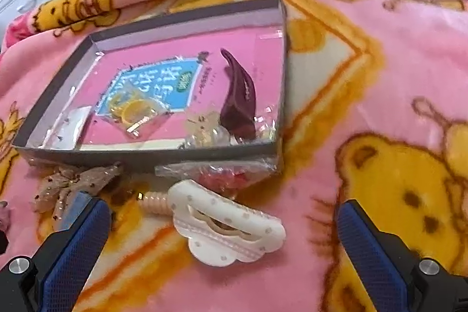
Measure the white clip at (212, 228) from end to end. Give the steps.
Physical size ≈ 6.6 cm
Edge pixels: (171, 210), (268, 253)
Size in pixels = √((268 − 171)² + (253 − 210)²) = 106 px
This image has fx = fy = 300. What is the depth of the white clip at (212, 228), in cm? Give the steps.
Depth = focal length × physical size / size in pixels = 300 × 6.6 / 106 = 18.7 cm
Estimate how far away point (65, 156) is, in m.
0.265
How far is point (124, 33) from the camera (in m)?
0.425
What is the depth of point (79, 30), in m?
0.528
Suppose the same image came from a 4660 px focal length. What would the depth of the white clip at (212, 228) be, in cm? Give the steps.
Depth = focal length × physical size / size in pixels = 4660 × 6.6 / 106 = 290.2 cm
